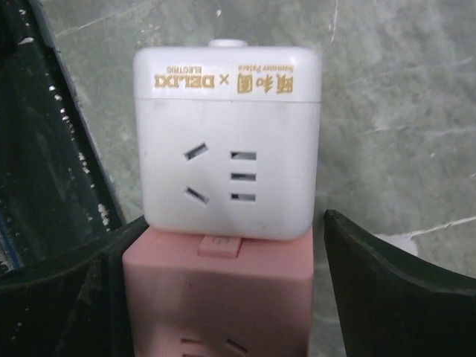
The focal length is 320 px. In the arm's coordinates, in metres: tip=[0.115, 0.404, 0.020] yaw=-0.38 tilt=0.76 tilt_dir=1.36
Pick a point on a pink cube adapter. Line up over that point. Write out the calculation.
Pink cube adapter: pixel (214, 297)
Where the gripper would land: (244, 217)
Offset right in the image ~ 0.004 m
Offset up in the image ~ -0.007 m
Image right, in the arm's axes = (cos(yaw), sin(yaw)) = (cos(-0.38), sin(-0.38)) = (0.929, -0.371)
Image up, in the arm's axes = (-sin(yaw), cos(yaw)) = (0.371, 0.929)
Move = offset right * image right + offset up * image up = 0.004 * (0.929, -0.371) + (-0.007) * (0.371, 0.929) = (0.001, -0.008) m
Goal = tip + move = (0.115, 0.404) + (0.001, -0.008) = (0.116, 0.396) m
Length of the move = sqrt(0.001**2 + (-0.008)**2) = 0.008 m
Lined up to begin with (within 0.02 m)? 0.008 < 0.02, so yes
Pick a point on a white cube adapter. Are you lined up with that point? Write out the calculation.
White cube adapter: pixel (228, 141)
Where the gripper would land: (244, 217)
Offset right in the image ~ 0.007 m (measured in the arm's xy plane; from this camera angle, the point appears left of the landing spot)
Offset up in the image ~ 0.036 m
Image right, in the arm's axes = (cos(yaw), sin(yaw)) = (cos(-0.38), sin(-0.38)) = (0.929, -0.371)
Image up, in the arm's axes = (-sin(yaw), cos(yaw)) = (0.371, 0.929)
Move = offset right * image right + offset up * image up = 0.007 * (0.929, -0.371) + 0.036 * (0.371, 0.929) = (0.020, 0.031) m
Goal = tip + move = (0.115, 0.404) + (0.020, 0.031) = (0.135, 0.435) m
Length of the move = sqrt(0.020**2 + 0.031**2) = 0.037 m
Lined up (within 0.02 m)? 0.037 >= 0.02, so no
